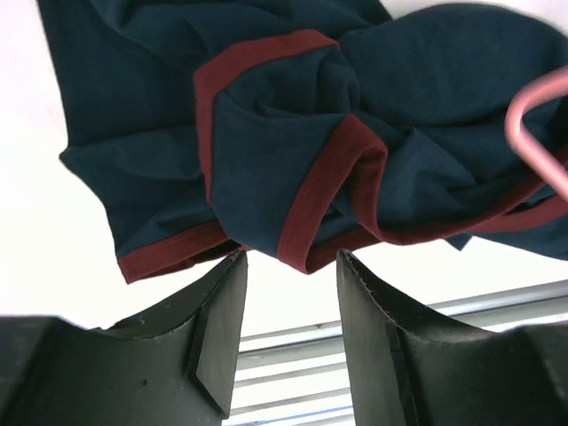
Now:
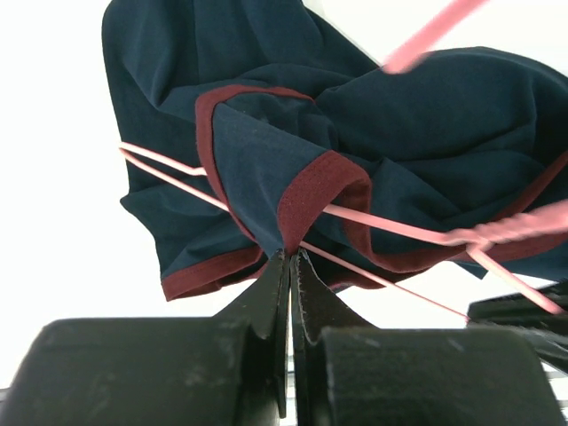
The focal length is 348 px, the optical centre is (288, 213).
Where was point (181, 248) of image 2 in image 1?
[145, 218]
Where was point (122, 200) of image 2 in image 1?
[62, 155]
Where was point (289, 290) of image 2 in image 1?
on the gripper
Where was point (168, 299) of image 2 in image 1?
[128, 281]
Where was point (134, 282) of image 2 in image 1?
[75, 260]
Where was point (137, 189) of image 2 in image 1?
[83, 142]
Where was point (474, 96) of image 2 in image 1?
[507, 59]
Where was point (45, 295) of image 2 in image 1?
out of view
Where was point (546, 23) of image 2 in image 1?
out of view
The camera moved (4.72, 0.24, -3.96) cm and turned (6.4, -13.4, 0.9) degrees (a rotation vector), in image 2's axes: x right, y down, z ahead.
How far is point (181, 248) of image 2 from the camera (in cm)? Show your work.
Same point in image 1: (145, 218)
Lens distortion: small
With the camera's turn undone = (145, 218) rotated by (-6.4, 13.4, -0.9) degrees = (233, 257)
Parallax in x = 233 − 181 = 52 px
Pixels from centre = 233 − 288 = -55 px
Depth = (focal length × move right − pixels from centre × move ahead) / parallax = (348 × 4.72 − (-55) × (-3.96)) / 52 = (1642.56 − 217.8) / 52 = 1424.76 / 52 = 27.4 cm
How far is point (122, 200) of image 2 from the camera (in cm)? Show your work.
Same point in image 1: (62, 155)
Lens distortion: small
With the camera's turn undone = (62, 155) rotated by (-6.4, 13.4, -0.9) degrees = (165, 201)
Parallax in x = 165 − 122 = 43 px
Pixels from centre = 165 − 288 = -123 px
Depth = (focal length × move right − pixels from centre × move ahead) / parallax = (348 × 4.72 − (-123) × (-3.96)) / 43 = (1642.56 − 487.08) / 43 = 1155.48 / 43 = 26.9 cm
